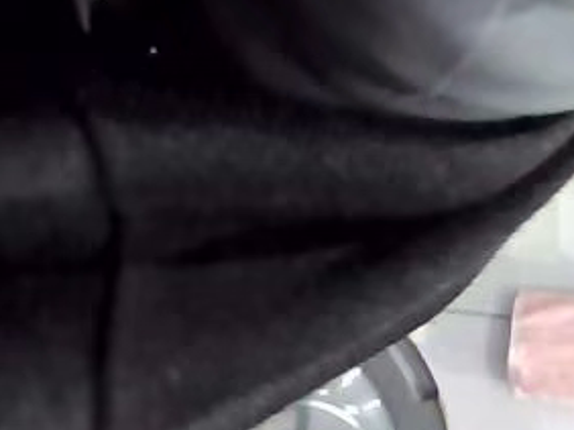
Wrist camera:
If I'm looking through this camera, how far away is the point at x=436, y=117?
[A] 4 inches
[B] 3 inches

[B]

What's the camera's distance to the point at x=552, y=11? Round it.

2 inches

